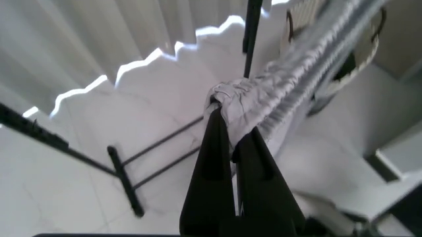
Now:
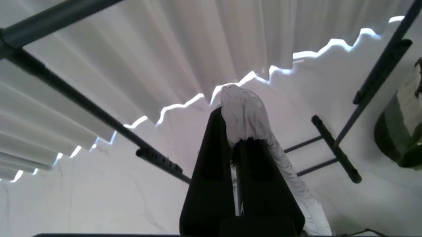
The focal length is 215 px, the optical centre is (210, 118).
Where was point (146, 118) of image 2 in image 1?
[36, 109]
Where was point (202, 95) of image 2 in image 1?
[105, 77]
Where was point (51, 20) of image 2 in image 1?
out of view
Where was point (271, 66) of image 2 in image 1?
[177, 42]
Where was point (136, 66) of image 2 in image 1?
[1, 36]
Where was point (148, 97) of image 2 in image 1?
[33, 82]
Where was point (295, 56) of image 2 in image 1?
[198, 33]
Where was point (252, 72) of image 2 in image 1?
[157, 49]
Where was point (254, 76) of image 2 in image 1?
[161, 54]
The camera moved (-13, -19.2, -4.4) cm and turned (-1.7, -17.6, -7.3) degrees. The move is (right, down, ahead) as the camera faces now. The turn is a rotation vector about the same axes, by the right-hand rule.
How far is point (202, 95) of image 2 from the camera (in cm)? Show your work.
Same point in image 1: (105, 77)
Lens distortion: small
Corrected for the turn = (105, 77) rotated by (1.7, 17.6, 7.3) degrees = (183, 66)
Shift in y = 66 − 95 = -29 px
Pixels from centre = 66 − 118 = -52 px
Depth = (focal length × move down − pixels from centre × move ahead) ÷ shift = (215 × (-19.2) − (-52) × (-4.4)) ÷ (-29) = (-4128 − 228.8) ÷ (-29) = -4356.8 ÷ (-29) = 150.2 cm
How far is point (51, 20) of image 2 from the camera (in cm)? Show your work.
Same point in image 1: out of view, so can't triangulate
Estimated depth ≈ 26.1 cm
